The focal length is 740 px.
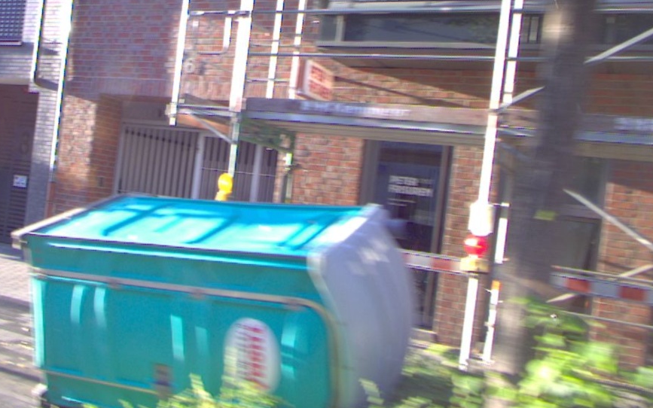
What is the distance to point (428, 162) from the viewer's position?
15.4 metres

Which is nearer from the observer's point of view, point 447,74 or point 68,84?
point 447,74

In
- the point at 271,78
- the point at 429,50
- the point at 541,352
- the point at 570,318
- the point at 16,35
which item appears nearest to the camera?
the point at 541,352

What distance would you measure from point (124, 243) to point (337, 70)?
5880 millimetres

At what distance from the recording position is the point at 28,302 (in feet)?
26.6

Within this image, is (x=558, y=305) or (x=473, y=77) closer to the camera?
(x=558, y=305)

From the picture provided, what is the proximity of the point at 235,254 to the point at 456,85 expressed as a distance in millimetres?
5832

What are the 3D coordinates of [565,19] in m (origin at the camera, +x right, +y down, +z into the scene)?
(1.02, -0.78, 3.45)

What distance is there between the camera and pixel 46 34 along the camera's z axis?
1138cm

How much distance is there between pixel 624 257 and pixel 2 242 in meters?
10.3

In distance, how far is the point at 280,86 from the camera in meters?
9.91

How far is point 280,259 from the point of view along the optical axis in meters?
3.82

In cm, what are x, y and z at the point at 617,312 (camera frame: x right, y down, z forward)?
(301, 110, 848)

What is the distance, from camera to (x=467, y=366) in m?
8.07

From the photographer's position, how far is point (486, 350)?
8894mm

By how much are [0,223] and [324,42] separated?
932 cm

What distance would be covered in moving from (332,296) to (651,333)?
582 cm

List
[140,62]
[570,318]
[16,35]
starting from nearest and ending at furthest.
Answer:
[570,318]
[140,62]
[16,35]

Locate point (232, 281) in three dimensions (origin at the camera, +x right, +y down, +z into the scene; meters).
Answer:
(-0.51, 0.40, 3.96)

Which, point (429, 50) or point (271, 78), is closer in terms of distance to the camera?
point (429, 50)

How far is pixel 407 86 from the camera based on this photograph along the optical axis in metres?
9.31

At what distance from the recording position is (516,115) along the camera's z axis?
348 inches

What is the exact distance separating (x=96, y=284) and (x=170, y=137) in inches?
361
